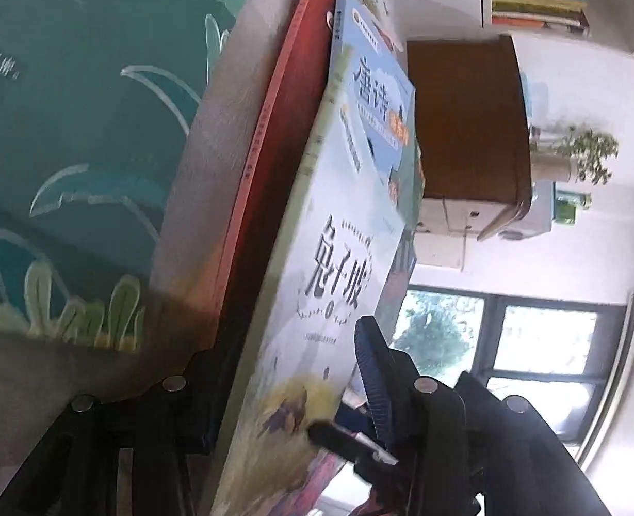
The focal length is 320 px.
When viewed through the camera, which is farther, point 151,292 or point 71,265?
point 151,292

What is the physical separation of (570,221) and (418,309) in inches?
43.63

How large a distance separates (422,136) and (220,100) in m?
0.56

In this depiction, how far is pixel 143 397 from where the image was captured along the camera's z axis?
0.230 ft

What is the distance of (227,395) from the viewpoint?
85 millimetres

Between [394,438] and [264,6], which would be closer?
[394,438]

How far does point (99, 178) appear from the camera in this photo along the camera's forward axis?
64 millimetres

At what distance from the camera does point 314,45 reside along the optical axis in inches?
5.54

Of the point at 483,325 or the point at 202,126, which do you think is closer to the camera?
the point at 202,126

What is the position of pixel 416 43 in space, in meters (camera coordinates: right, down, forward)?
(0.230, -0.468, 0.562)

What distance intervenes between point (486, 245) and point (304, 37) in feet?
6.02

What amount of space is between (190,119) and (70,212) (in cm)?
5.0

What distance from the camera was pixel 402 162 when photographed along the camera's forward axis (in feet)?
0.86

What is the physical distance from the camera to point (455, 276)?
5.855 feet

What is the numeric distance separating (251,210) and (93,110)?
0.07 metres

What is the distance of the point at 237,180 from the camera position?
0.12m

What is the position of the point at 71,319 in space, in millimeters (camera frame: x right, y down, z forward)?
(-61, 16, 61)

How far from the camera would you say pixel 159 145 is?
0.08 metres

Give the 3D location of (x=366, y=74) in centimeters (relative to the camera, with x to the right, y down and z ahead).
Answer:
(3.4, -12.0, 18.3)

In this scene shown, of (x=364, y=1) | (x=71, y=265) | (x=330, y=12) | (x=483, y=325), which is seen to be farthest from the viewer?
(x=483, y=325)

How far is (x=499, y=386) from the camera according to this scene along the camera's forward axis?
169.1cm

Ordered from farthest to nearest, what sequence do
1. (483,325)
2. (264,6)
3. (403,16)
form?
1. (483,325)
2. (403,16)
3. (264,6)

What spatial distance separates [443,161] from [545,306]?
62.95 inches
